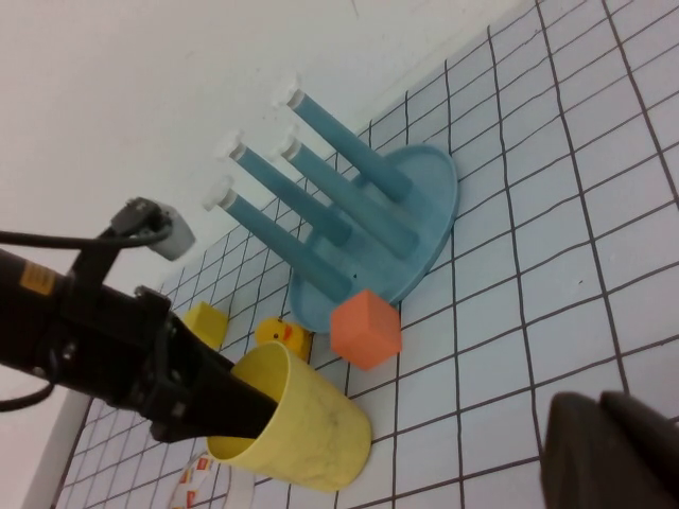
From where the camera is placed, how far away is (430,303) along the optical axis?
41.5 cm

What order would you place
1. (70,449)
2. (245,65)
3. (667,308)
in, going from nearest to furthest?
(667,308) < (245,65) < (70,449)

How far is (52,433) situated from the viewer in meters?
0.799

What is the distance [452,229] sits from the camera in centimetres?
43.6

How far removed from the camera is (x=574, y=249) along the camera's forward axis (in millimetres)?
353

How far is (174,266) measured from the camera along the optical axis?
2.768ft

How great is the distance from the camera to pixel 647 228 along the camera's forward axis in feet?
1.071

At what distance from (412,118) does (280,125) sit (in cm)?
15.2

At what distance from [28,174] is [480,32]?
0.510m

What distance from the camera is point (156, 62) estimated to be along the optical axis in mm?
615

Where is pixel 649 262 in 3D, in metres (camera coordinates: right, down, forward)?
(0.155, 0.000, 0.315)

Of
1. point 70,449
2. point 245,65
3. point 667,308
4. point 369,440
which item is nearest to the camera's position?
point 667,308

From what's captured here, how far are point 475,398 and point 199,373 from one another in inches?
5.88

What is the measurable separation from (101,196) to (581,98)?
0.541 metres

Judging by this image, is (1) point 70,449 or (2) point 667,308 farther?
(1) point 70,449

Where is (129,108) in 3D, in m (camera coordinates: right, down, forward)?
(-0.204, -0.157, 0.657)

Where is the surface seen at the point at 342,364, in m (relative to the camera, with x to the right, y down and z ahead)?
(0.008, 0.072, 0.450)

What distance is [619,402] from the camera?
0.108 meters

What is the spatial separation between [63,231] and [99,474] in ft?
0.978

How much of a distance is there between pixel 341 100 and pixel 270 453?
366 millimetres

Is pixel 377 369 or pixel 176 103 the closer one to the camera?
pixel 377 369

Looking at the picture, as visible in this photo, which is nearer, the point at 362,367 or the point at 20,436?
the point at 362,367

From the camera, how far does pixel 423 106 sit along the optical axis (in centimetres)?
54.9
